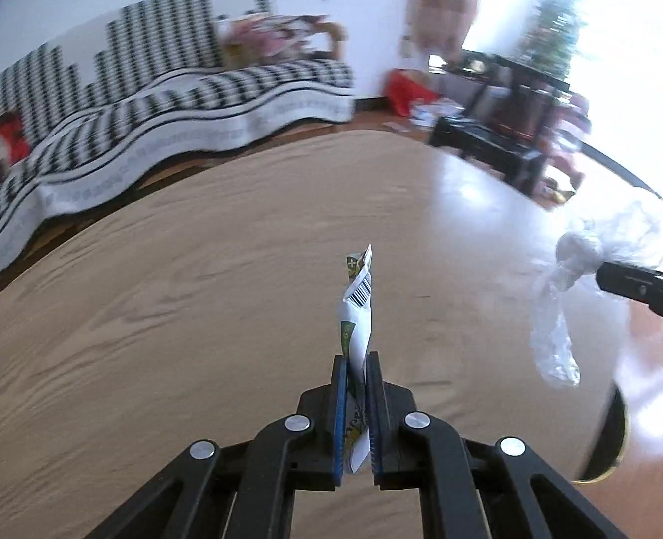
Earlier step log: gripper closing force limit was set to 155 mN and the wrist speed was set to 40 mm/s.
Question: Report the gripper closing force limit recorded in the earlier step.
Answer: The gripper closing force limit was 155 mN.

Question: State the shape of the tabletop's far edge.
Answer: Curved and rounded

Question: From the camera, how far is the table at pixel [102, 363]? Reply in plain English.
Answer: The depth of the table at pixel [102, 363] is 7.6 in.

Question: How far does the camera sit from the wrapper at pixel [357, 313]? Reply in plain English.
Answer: The wrapper at pixel [357, 313] is at a depth of 5.0 in.

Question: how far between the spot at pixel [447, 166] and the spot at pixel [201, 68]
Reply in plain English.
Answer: The direct distance between the spot at pixel [447, 166] and the spot at pixel [201, 68] works out to 46.1 in.

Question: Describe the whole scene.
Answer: A black gripper holds a crumpled wrapper above a wooden table with a rounded edge. A sofa with a black and white patterned cover stands behind it, and a dark chair is near a bright area at the upper right. At the right, a second black tool holds a piece of clear plastic.

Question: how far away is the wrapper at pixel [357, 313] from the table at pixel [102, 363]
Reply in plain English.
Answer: The table at pixel [102, 363] and the wrapper at pixel [357, 313] sit about 8.8 in from each other.

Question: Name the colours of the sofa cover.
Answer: The sofa cover is black and white.

